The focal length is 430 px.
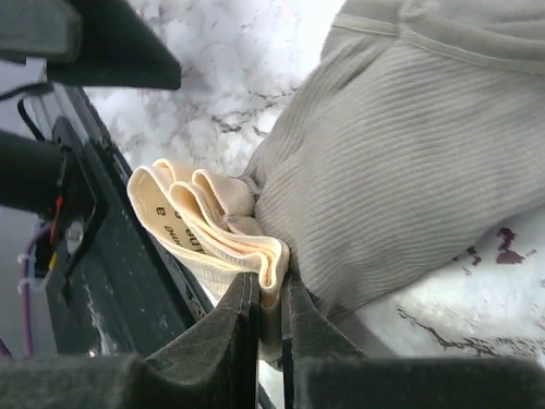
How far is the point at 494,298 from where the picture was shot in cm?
10.6

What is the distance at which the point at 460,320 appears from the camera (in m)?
0.111

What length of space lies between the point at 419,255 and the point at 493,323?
0.082 feet

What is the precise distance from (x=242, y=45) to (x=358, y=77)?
126 millimetres

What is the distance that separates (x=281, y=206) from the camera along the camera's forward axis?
0.481ft

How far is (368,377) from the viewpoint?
0.107 feet

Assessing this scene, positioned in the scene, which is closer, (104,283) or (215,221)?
(215,221)

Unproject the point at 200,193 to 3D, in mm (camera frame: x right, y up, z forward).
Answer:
(-25, 4, 152)

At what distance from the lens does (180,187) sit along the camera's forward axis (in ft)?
0.491

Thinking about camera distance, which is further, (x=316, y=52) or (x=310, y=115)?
(x=316, y=52)

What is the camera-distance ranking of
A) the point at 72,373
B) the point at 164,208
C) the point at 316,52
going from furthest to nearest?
the point at 316,52 → the point at 164,208 → the point at 72,373

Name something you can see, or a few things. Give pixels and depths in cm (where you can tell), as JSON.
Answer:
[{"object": "folded cream band", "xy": [225, 240]}, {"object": "grey ribbed cloth", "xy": [462, 151], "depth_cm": 10.6}]

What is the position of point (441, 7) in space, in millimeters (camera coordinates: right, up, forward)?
(47, 54, 118)

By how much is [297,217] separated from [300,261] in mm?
14

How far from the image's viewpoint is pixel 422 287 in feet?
0.398

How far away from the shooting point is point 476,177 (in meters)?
0.104

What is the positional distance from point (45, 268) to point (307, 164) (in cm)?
34.6

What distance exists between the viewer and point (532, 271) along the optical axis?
101 millimetres
